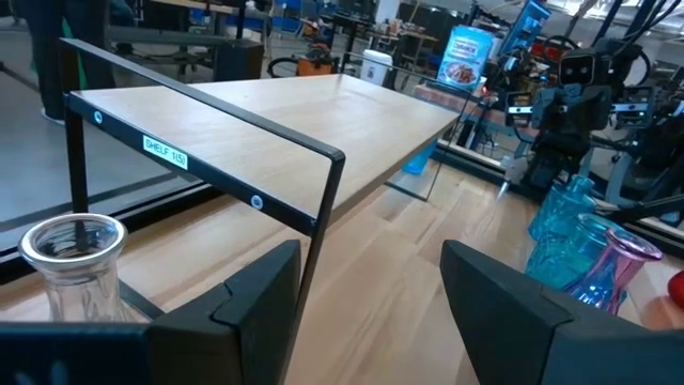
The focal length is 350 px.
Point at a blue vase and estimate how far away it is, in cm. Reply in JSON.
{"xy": [569, 201], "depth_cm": 50.1}
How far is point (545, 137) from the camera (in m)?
0.64
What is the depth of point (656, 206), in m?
0.60
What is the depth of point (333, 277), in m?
0.35
